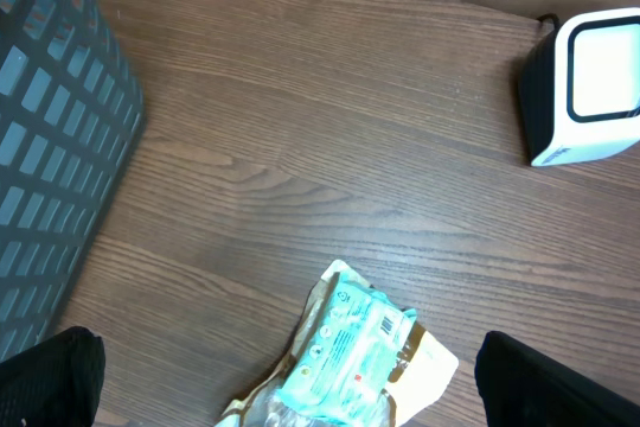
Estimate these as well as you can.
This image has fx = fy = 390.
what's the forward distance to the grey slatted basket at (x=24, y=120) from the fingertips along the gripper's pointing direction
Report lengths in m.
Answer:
about 0.163 metres
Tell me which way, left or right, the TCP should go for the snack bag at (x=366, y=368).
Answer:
right
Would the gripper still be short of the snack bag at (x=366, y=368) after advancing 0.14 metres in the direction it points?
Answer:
yes
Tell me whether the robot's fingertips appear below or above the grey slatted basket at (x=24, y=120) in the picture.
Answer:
below
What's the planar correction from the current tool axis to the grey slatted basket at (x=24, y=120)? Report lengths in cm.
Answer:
left: 15.7 centimetres; up: 2.2 centimetres
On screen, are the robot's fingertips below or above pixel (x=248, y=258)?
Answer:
below
